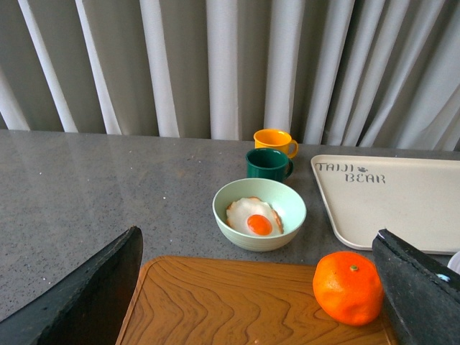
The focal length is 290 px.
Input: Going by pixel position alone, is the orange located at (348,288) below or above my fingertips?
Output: Below.
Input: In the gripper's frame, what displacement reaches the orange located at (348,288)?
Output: Right by 0.107 metres, down by 0.163 metres, forward by 0.108 metres.
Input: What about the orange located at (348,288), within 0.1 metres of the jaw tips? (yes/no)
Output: No.
